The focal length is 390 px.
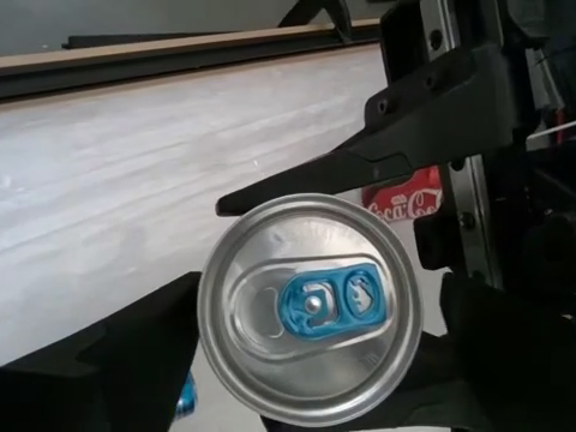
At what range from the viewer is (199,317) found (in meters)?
0.087

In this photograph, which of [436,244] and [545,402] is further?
[436,244]

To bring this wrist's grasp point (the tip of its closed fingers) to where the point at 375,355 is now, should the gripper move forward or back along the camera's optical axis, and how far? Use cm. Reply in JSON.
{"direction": "back", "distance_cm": 2.2}

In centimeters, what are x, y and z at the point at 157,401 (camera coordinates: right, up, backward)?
(-2.7, -3.8, -7.9)

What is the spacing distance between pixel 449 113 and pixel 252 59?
13.98 inches

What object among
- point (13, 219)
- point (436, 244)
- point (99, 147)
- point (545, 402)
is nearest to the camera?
point (545, 402)

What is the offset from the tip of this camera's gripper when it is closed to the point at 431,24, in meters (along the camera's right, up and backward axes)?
(0.038, 0.083, -0.018)

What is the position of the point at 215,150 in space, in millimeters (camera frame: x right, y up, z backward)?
(-72, 64, -383)

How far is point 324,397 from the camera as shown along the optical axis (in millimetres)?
85

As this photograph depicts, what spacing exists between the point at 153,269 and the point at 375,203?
25.5 cm

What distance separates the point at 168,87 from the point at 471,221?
318mm

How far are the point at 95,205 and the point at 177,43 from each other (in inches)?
6.82

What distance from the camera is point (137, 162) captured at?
341 millimetres

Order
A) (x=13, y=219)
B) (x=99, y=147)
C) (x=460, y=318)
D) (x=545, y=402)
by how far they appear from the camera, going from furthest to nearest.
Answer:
(x=99, y=147) → (x=13, y=219) → (x=460, y=318) → (x=545, y=402)

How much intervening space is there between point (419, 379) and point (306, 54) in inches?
16.96

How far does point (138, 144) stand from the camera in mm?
344

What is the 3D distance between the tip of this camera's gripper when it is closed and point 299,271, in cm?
2.1

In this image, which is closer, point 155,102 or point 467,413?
point 467,413

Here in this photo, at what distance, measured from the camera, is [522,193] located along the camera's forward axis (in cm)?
12.0

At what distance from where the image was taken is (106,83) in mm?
336

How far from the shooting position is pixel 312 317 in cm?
8.7

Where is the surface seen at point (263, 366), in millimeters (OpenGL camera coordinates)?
(-5, -33, -85)

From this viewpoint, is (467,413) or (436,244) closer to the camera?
(467,413)

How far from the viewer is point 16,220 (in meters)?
0.286

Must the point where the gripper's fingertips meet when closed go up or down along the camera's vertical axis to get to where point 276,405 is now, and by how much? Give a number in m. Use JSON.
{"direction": "down", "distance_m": 0.020}

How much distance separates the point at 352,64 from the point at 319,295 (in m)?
0.478

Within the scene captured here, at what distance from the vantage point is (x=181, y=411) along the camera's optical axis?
0.919ft
